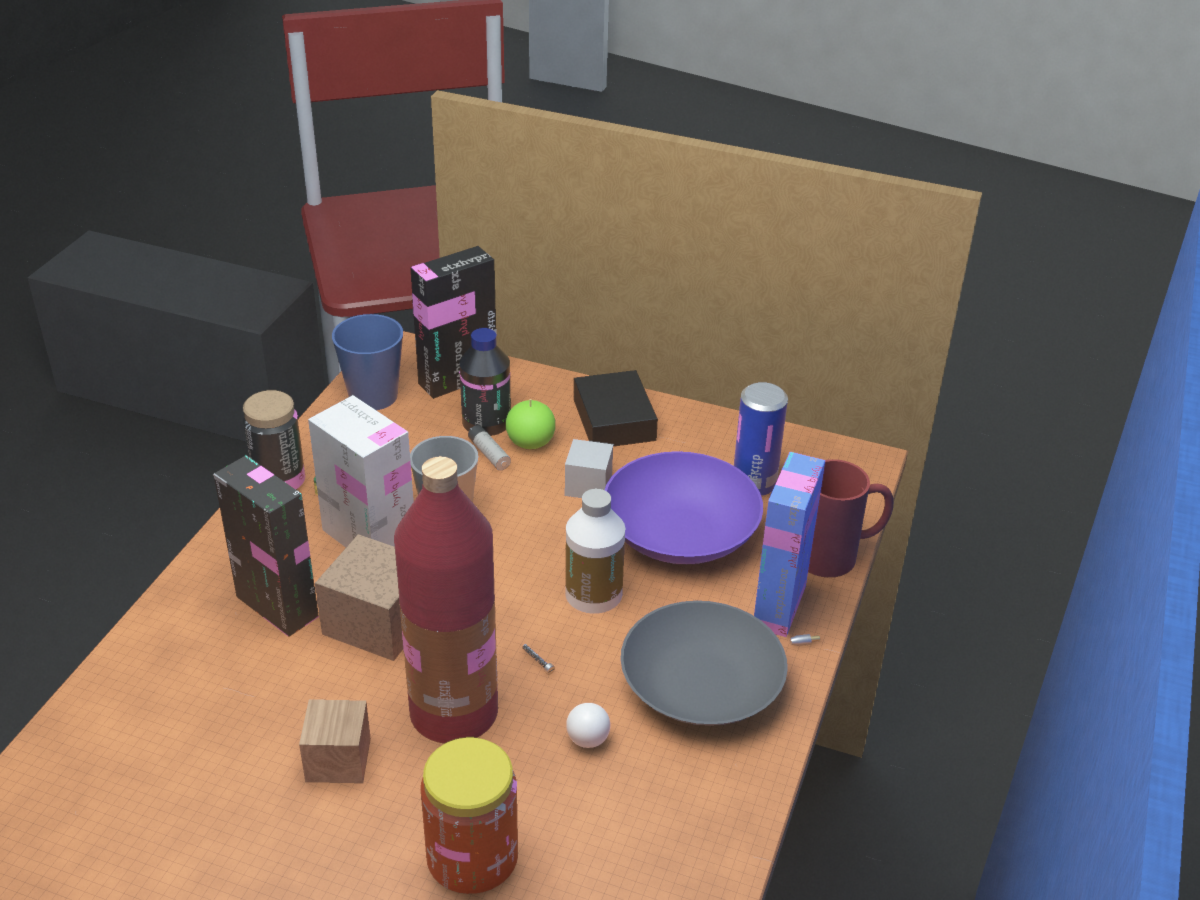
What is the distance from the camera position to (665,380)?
2107 mm

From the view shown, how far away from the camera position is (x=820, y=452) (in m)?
1.765

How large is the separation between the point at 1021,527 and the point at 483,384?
155.5 centimetres

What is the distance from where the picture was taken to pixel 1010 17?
3.963m

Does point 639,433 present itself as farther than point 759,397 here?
Yes

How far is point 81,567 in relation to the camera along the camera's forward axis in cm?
274.9

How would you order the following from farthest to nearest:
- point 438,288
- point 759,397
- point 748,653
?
point 438,288 > point 759,397 > point 748,653

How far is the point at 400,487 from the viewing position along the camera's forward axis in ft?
5.096

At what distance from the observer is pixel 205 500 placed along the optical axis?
290.9 cm

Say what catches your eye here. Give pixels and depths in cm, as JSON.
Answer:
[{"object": "plug", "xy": [803, 639], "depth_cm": 150.4}, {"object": "bottle", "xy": [485, 384], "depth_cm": 172.5}]

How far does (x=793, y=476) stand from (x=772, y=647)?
6.98 inches

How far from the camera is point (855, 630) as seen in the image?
7.436ft

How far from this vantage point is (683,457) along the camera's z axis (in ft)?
5.528

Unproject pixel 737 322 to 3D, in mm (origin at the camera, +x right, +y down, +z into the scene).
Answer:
(191, -177, 2003)

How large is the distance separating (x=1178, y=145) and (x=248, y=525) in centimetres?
327.2

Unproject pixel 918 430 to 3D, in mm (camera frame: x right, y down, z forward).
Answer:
(443, -27, 2002)

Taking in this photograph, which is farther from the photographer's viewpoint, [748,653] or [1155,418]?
[748,653]

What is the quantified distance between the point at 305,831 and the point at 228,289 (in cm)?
185.7
